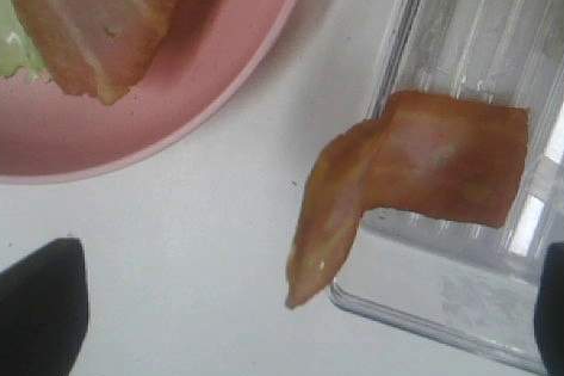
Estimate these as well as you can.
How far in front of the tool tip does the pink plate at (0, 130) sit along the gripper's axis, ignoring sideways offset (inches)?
3.9

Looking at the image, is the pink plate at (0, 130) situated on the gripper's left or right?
left

